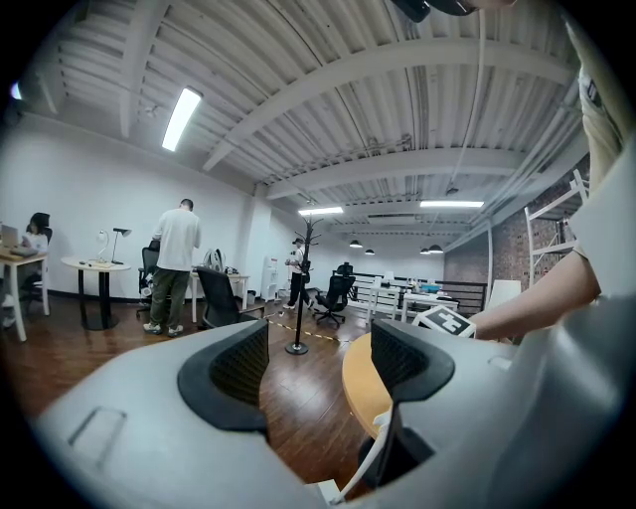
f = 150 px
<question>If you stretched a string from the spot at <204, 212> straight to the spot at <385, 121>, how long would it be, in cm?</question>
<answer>My estimate is 323.9 cm.</answer>
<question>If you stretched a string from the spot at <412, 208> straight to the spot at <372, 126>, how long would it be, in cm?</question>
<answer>My estimate is 244.4 cm.</answer>
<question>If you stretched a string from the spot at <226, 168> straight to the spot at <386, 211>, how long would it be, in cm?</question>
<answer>My estimate is 387.1 cm.</answer>
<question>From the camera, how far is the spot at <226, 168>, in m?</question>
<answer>The camera is 2.582 m from the spot at <226, 168>.</answer>
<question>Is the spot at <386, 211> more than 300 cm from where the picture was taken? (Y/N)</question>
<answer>Y.</answer>
